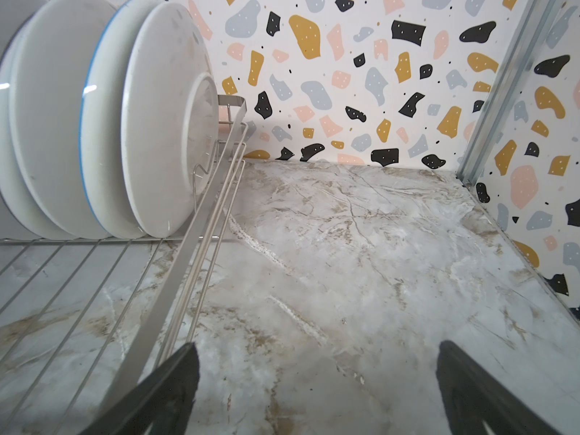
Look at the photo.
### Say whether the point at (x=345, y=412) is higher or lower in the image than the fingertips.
The point at (x=345, y=412) is lower in the image.

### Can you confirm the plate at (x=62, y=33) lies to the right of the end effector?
nope

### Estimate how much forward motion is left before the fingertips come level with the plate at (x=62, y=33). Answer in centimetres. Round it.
Measured along the approach axis, the fingertips are short of the plate at (x=62, y=33) by 13cm.

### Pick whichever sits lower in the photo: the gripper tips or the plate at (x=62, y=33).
The gripper tips are lower in the photo.

